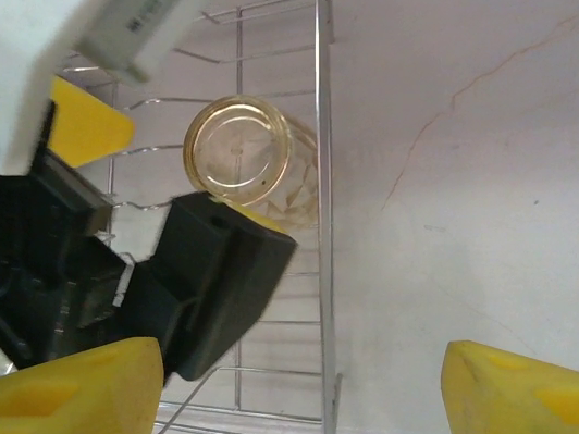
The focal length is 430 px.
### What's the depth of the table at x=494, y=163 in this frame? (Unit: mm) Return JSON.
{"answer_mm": 261}

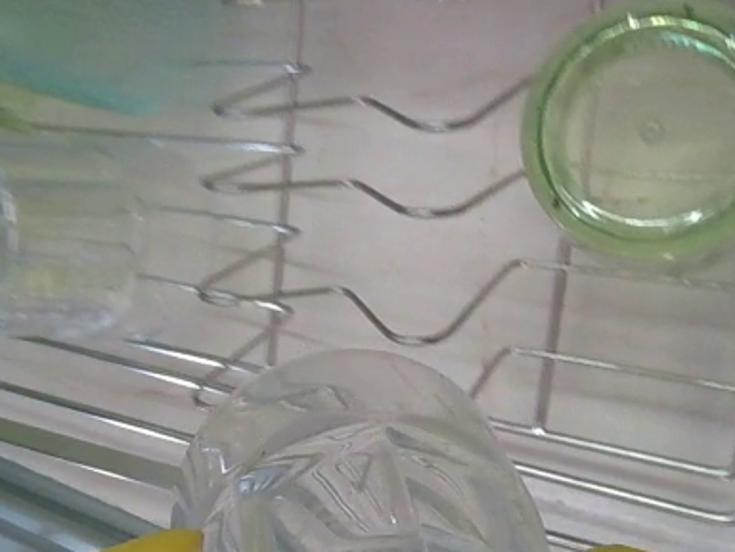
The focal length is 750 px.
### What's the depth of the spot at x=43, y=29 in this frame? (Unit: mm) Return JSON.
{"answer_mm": 246}

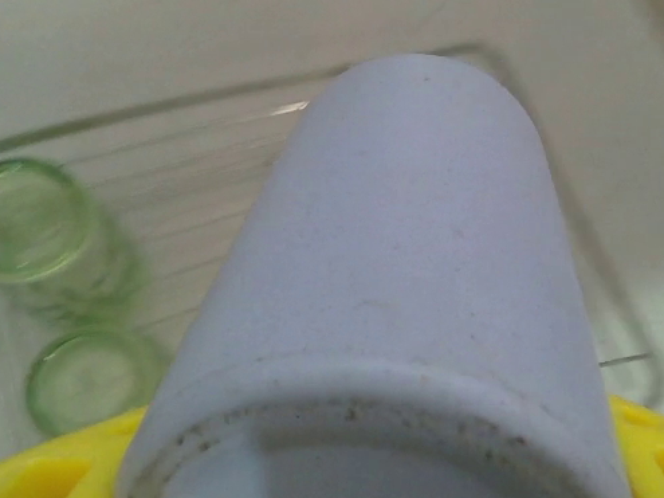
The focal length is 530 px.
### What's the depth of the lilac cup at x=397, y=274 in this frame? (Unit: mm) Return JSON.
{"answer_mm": 65}

